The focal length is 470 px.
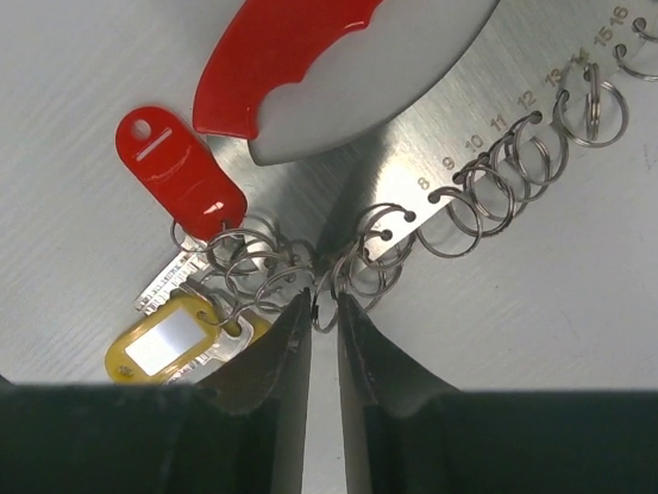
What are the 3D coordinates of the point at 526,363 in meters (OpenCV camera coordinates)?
(0.076, 0.045, 0.178)

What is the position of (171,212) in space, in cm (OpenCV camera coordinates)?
(-5.1, -1.1, 15.1)

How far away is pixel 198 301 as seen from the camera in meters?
0.163

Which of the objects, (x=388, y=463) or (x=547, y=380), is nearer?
(x=388, y=463)

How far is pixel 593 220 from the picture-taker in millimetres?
161

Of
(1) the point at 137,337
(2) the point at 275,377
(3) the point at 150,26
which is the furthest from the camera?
(1) the point at 137,337

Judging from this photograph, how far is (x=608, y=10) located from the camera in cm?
14.0

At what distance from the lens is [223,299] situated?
165 mm

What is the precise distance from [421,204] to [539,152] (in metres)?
0.042

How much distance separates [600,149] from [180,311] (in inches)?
6.04

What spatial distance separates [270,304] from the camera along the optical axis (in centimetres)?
16.6

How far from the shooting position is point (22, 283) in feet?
0.531

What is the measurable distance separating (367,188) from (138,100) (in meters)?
0.077

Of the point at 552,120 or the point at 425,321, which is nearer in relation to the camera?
the point at 552,120

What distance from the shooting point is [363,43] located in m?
0.141

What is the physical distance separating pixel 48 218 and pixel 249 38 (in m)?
0.090

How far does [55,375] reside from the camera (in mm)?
174

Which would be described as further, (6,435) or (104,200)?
(104,200)

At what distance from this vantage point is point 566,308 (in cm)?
17.1

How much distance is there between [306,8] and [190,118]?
4.8 centimetres

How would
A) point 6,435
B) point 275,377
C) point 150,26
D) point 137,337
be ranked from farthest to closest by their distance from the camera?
point 137,337, point 150,26, point 275,377, point 6,435

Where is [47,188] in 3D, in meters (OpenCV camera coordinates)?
(-0.093, -0.019, 0.151)

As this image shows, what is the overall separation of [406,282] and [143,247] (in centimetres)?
9.3
